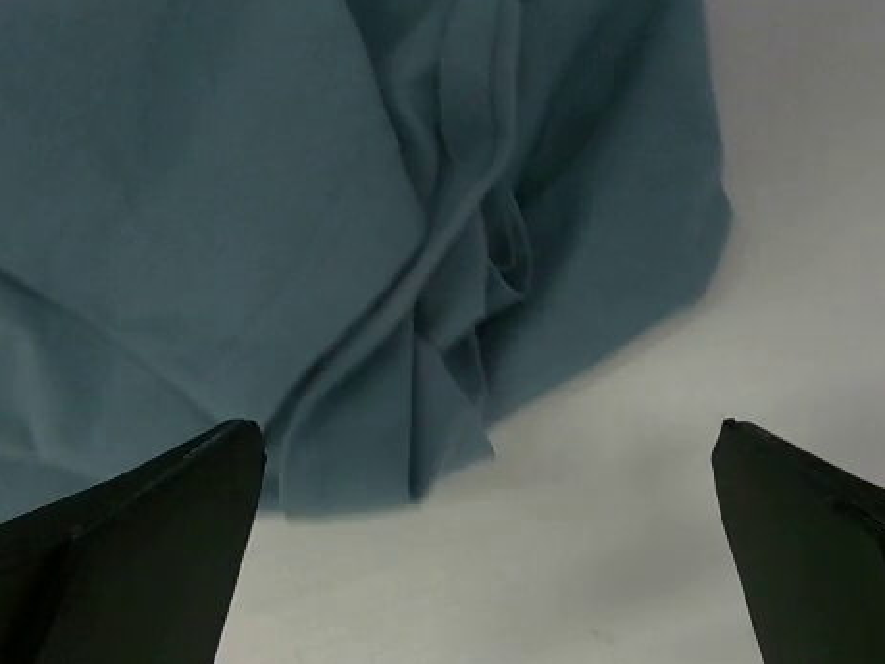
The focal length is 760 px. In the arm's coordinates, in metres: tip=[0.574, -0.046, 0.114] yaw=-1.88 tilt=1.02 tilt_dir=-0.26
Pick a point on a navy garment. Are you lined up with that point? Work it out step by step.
Navy garment: at (326, 156)
Where the gripper would land if lowered vertically: (515, 444)
Offset right in the picture ≈ -0.041 m
Offset up in the picture ≈ 0.070 m
Picture right, in the arm's axes = (cos(yaw), sin(yaw)) = (cos(-1.88), sin(-1.88)) = (-0.304, -0.953)
Picture up, in the arm's axes = (-sin(yaw), cos(yaw)) = (0.953, -0.304)
Move = offset right × picture right + offset up × picture up = -0.041 × (-0.304, -0.953) + 0.070 × (0.953, -0.304) = (0.079, 0.018) m
Target = tip + move = (0.574, -0.046) + (0.079, 0.018) = (0.653, -0.028) m
Length of the move = √(0.079² + 0.018²) = 0.081 m
Lined up (within 0.02 m)? 0.081 ≥ 0.02, so no
